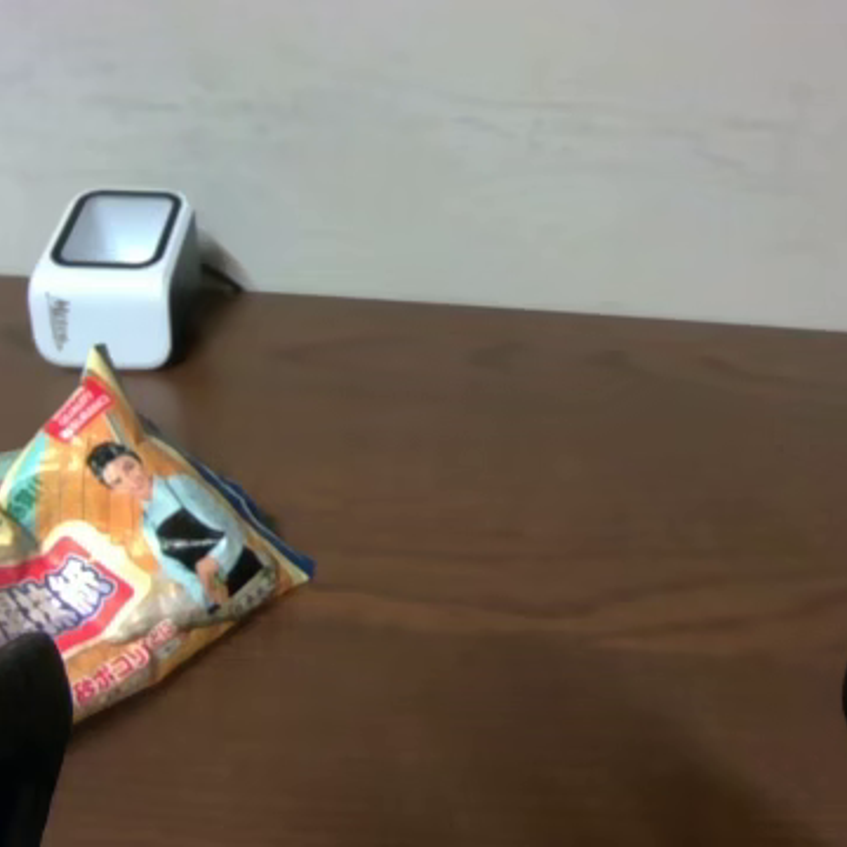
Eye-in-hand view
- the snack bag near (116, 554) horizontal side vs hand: Left
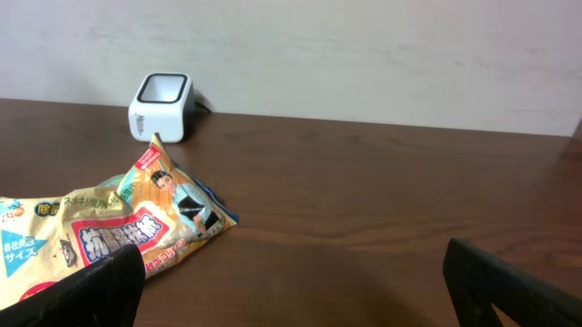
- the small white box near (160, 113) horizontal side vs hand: Left
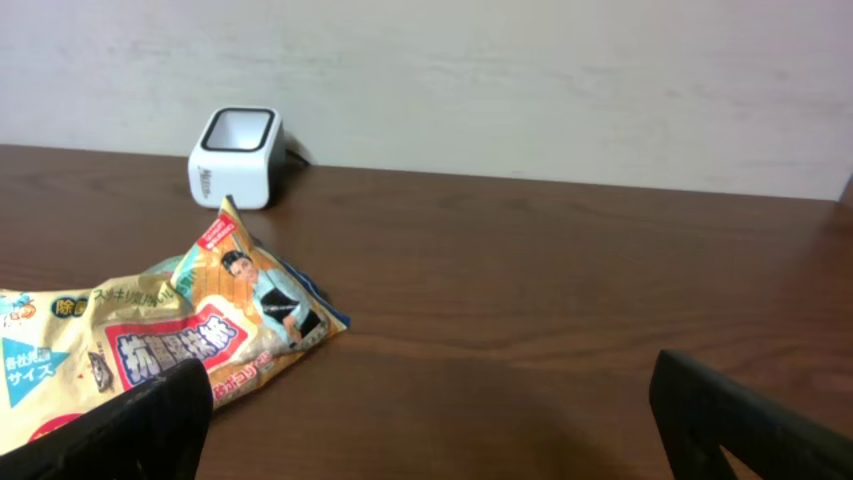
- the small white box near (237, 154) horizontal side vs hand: Left
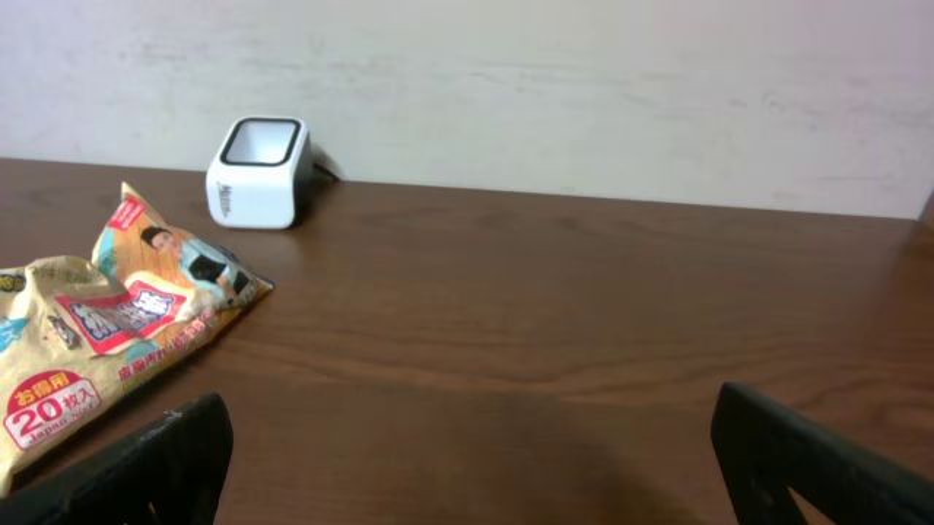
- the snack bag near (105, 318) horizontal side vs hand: Left
